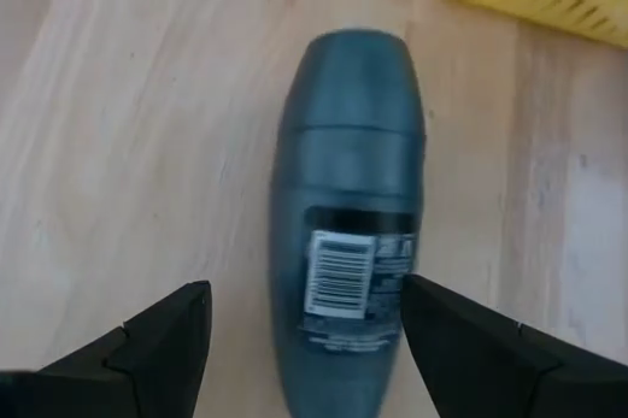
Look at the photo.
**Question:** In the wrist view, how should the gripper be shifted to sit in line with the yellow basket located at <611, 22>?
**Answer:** right: 12.1 cm, up: 7.6 cm

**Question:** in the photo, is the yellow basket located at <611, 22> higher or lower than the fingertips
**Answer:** higher

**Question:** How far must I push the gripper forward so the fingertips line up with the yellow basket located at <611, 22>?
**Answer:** 6.9 cm

